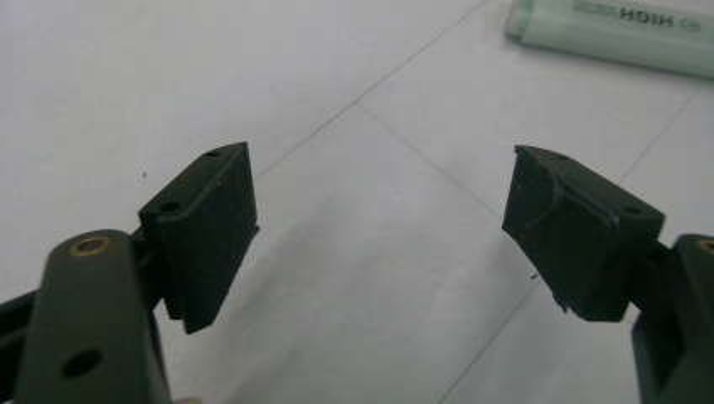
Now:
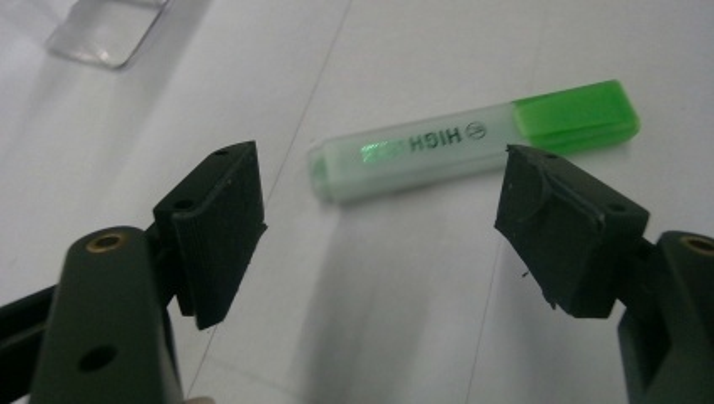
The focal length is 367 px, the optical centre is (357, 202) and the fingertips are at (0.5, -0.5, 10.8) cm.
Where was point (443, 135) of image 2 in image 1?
[656, 17]
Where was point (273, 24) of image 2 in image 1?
out of view
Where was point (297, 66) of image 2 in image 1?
out of view
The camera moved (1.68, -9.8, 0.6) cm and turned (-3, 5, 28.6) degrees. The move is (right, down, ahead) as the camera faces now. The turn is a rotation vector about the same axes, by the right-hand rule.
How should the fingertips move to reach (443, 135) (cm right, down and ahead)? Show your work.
Same point in image 1: (656, 17)
Lens distortion: small
Corrected for the turn = (656, 17) rotated by (3, -5, -28.6) degrees = (493, -109)
Parallax in y = -109 - 135 = -244 px
Pixels from centre = -109 - 202 = -311 px
Depth = (focal length × move down - pixels from centre × move ahead) / parallax = (367 × (-9.8) - (-311) × 0.6) / (-244) = (-3596.6 - (-186.6)) / (-244) = -3410 / (-244) = 14.0 cm
Right of the camera = (x - centre x) × depth / focal length = (443 - 357) × 14.0 / 367 = 3.3 cm
Down from the camera = (y - centre y) × depth / focal length = (135 - 202) × 14.0 / 367 = -2.6 cm
Offset = (right, down, depth) - fingertips = (3.3, -2.6, 14.0) - (0.5, -0.5, 10.8) = (2.8, -2.1, 3.2) cm
Is that point where the fingertips would close? no
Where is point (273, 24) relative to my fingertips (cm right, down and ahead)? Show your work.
Same point in image 1: out of view, so can't triangulate
Depth by eye ≈ 18.4 cm
Right of the camera = (x - centre x) × depth / focal length = (273 - 357) × 18.4 / 367 = -4.2 cm
Down from the camera = (y - centre y) × depth / focal length = (24 - 202) × 18.4 / 367 = -8.9 cm
Offset = (right, down, depth) - fingertips = (-4.2, -8.9, 18.4) - (0.5, -0.5, 10.8) = (-4.7, -8.4, 7.6) cm
Is that point where the fingertips would close? no
